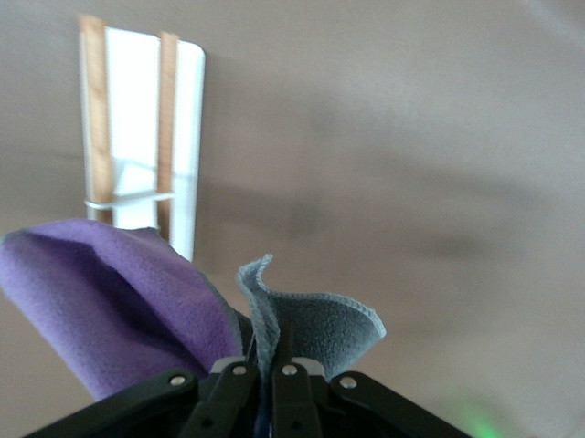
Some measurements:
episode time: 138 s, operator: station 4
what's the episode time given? the episode time is 138 seconds.
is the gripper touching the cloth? yes, the cloth is pinched between its fingers.
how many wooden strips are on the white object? two strips
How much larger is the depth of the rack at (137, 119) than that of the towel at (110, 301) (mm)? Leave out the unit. 177
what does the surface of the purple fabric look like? it looks soft and fuzzy, kind of like fleece.
